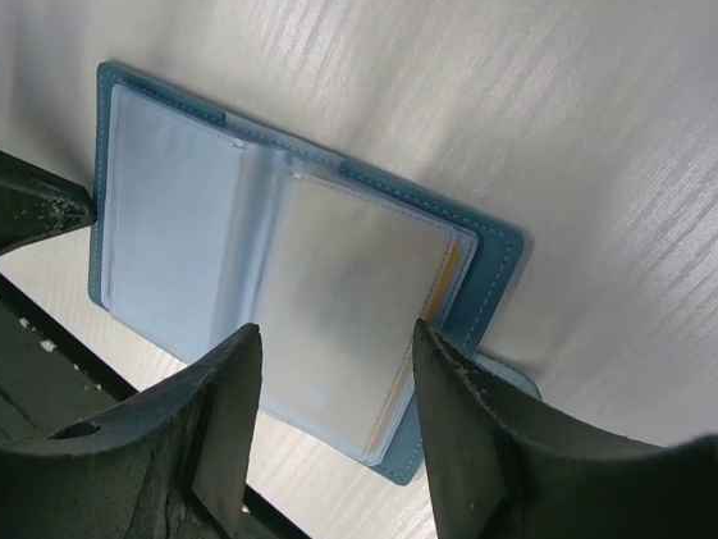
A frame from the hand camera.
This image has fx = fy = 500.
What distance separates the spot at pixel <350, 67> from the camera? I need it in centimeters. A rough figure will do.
Roughly 14 centimeters from the viewpoint.
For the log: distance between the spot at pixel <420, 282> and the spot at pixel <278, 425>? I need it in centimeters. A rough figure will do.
About 9 centimeters.
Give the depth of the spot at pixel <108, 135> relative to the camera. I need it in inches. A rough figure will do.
The camera is 7 inches from the spot at pixel <108, 135>.
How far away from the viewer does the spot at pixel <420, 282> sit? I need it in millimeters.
About 151 millimeters from the camera.
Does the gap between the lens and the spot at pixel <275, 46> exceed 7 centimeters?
yes
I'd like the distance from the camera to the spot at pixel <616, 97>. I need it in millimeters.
I'd estimate 117 millimeters.
